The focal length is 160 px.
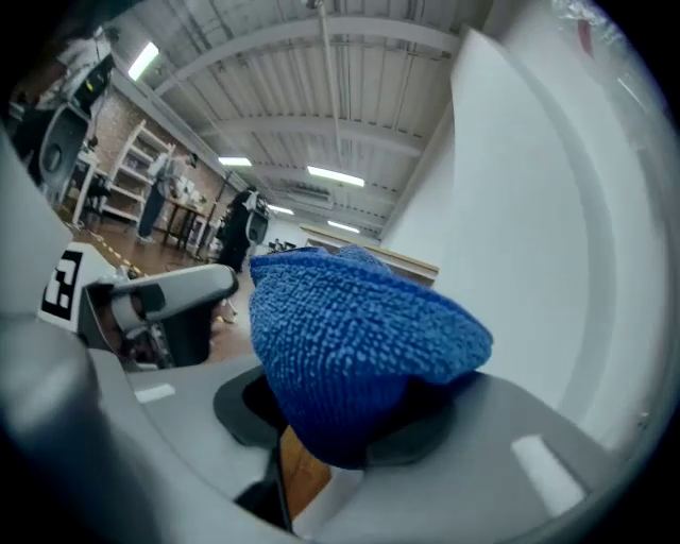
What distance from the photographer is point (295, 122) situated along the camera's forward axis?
82.69 inches

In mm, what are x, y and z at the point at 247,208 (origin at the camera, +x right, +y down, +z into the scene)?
(-1233, -807, 1912)

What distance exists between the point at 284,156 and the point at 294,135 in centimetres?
82.1

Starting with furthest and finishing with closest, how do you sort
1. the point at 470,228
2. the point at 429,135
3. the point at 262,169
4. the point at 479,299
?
1. the point at 262,169
2. the point at 429,135
3. the point at 470,228
4. the point at 479,299

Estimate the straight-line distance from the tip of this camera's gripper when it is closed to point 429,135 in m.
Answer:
2.914

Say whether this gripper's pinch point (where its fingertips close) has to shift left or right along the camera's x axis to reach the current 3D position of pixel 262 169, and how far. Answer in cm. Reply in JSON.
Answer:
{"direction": "left", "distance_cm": 203.8}

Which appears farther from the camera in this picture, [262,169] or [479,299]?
[262,169]

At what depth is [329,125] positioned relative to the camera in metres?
2.055

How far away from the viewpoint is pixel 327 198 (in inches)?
170.32

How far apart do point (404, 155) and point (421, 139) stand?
41.5 centimetres

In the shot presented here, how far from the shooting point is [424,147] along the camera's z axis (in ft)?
6.203

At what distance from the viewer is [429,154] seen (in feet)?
5.764

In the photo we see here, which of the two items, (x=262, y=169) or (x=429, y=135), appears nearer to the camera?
(x=429, y=135)

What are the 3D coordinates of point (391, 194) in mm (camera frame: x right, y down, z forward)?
(1215, -1720, 3447)

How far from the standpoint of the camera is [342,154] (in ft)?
8.961

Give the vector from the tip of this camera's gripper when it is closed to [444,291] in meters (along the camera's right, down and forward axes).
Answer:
(0.376, 0.026, 0.396)

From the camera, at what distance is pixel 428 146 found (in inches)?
65.07

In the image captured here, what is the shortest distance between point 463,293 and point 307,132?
3.071 metres

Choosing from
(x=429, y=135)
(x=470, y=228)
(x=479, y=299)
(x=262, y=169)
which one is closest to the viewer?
(x=479, y=299)

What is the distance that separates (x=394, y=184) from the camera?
309.7cm

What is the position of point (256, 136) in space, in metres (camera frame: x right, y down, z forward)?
(-1.738, -2.795, 2.600)

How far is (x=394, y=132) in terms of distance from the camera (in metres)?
1.928

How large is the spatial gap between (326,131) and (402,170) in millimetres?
1521

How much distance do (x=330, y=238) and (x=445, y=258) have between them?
66.6cm

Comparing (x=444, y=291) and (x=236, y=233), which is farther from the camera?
(x=236, y=233)

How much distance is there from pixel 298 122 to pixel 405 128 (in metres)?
1.721
